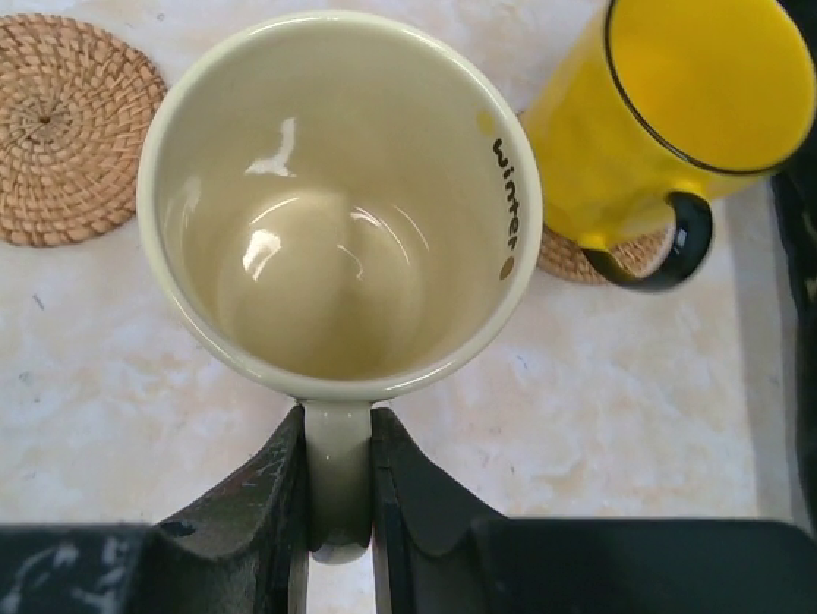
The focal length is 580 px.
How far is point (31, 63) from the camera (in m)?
0.246
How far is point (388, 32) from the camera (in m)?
0.120
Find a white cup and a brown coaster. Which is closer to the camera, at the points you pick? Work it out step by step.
White cup: at (338, 194), depth ≈ 15.7 cm
Brown coaster: at (27, 113), depth ≈ 24.1 cm
Compare the depths: 15.7 < 24.1
Closer to the camera: white cup
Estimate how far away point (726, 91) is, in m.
0.235
